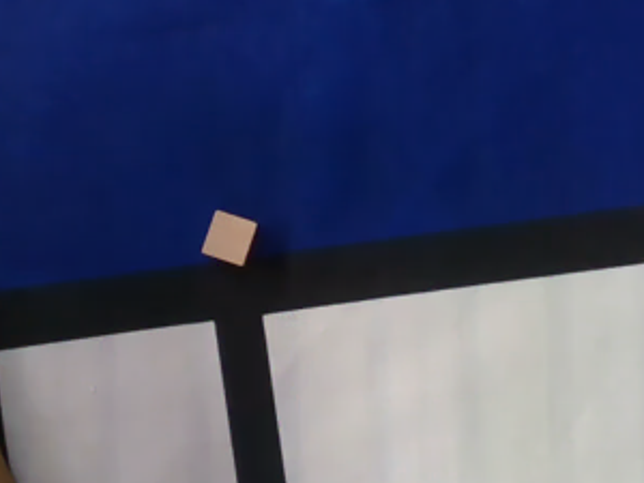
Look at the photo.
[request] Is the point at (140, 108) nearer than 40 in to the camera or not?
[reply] Yes
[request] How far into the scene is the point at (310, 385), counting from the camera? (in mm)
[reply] 424 mm
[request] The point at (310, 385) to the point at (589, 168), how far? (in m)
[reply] 0.156 m
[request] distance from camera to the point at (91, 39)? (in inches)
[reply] 16.8 in
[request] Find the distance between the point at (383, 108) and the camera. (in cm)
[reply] 43.2 cm
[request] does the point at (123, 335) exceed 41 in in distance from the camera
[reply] No
